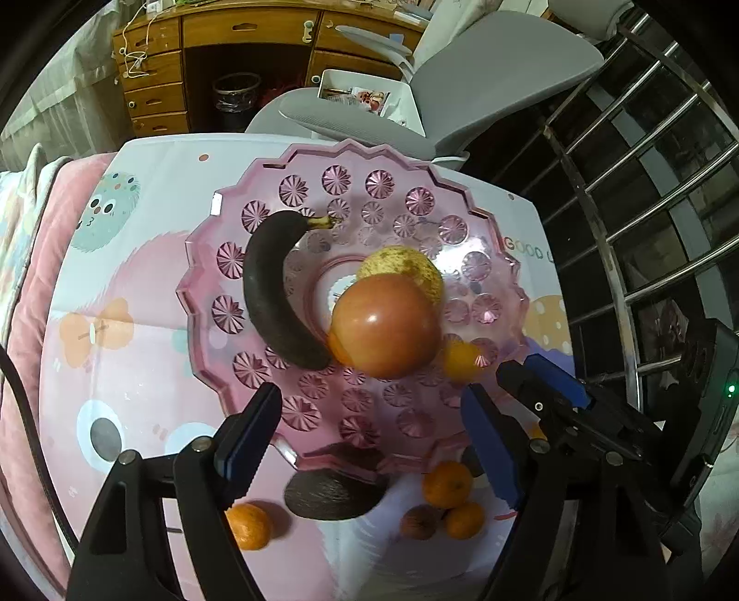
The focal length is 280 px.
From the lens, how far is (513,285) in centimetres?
23.8

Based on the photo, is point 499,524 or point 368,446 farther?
point 499,524

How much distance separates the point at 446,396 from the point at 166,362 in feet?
0.77

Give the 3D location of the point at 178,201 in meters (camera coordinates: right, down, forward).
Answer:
(-0.204, -0.121, 0.240)

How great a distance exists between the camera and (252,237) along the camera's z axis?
19.7 centimetres

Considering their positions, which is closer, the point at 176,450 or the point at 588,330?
the point at 176,450

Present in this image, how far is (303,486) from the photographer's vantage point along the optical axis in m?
0.17

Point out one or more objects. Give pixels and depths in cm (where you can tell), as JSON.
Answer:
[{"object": "red apple", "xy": [386, 323]}, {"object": "pink plate", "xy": [296, 185], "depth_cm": 22.9}, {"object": "avocado", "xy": [331, 497], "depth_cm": 15.9}]

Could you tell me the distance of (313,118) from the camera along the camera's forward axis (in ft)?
0.99

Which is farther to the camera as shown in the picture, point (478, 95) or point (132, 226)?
point (478, 95)

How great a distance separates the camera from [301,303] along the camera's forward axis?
0.24m

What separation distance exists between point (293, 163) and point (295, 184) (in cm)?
1.9

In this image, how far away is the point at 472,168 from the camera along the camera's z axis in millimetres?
806

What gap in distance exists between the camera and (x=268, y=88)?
984 millimetres

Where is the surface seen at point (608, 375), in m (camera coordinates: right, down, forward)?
(0.407, 0.104, 0.344)

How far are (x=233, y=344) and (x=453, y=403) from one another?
0.17 metres

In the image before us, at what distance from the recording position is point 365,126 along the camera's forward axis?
32.5 cm

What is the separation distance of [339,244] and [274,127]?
21.08 inches
